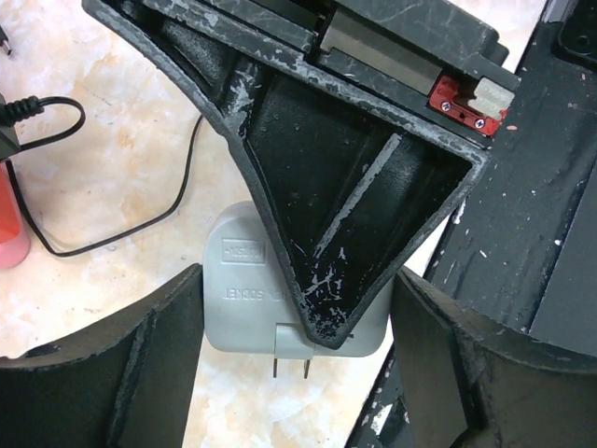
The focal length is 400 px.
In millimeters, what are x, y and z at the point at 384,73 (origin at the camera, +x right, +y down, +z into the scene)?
(19, -33, 89)

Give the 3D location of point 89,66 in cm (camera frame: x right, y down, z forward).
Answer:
(-14.4, -10.8, 27.5)

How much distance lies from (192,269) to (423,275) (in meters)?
0.152

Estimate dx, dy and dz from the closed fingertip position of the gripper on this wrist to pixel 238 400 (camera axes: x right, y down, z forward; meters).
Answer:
(-0.035, 0.082, 0.081)

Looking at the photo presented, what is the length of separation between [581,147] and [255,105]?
0.788 feet

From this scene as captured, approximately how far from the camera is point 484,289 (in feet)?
0.771

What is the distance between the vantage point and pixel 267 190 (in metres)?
0.107

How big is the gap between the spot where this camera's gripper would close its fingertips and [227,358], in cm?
11.2

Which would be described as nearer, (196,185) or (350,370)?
(350,370)

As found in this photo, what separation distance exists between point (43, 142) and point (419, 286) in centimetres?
25.7

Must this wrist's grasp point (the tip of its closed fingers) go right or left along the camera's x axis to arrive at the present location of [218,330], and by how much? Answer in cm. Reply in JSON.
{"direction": "left", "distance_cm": 2.8}

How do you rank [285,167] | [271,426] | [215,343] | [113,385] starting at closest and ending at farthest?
[113,385], [285,167], [215,343], [271,426]

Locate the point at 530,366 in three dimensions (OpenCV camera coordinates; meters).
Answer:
(0.036, 0.022, 0.062)

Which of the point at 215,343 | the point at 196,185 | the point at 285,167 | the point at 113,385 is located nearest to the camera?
the point at 113,385

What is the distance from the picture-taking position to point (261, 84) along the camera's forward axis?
0.093 metres

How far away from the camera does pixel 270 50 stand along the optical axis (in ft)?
0.275

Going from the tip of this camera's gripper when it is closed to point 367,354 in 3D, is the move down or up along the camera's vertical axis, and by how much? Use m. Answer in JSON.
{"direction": "down", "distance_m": 0.026}

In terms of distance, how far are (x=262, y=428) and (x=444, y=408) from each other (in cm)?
16.0

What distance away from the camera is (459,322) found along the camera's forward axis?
93 millimetres

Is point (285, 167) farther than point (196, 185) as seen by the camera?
No

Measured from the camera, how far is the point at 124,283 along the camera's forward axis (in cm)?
24.5

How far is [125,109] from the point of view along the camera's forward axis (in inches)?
10.53

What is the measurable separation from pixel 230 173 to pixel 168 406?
17.2 cm

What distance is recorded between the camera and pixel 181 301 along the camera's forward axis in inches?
4.57

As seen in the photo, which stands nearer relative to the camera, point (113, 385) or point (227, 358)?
point (113, 385)

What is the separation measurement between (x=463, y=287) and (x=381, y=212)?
0.151 meters

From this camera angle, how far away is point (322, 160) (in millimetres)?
105
